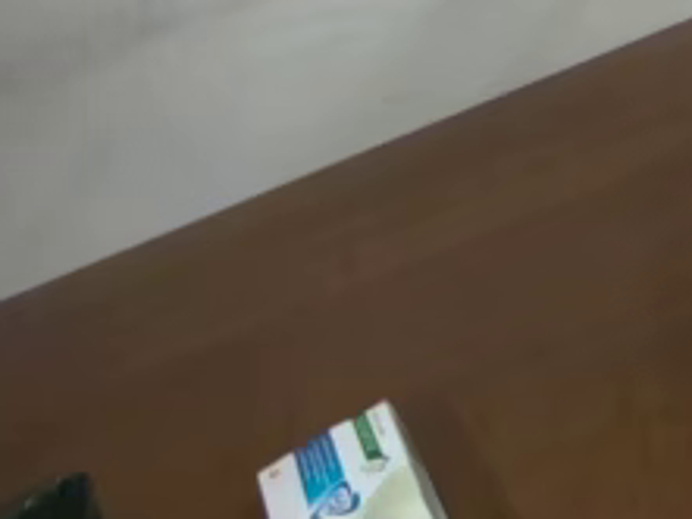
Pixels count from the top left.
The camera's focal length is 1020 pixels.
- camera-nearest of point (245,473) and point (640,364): point (640,364)
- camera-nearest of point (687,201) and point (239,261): point (687,201)
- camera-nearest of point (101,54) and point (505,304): point (505,304)
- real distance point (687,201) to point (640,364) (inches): 4.1
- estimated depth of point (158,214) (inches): 27.2
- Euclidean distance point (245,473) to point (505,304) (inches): 4.9
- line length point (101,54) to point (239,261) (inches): 5.9
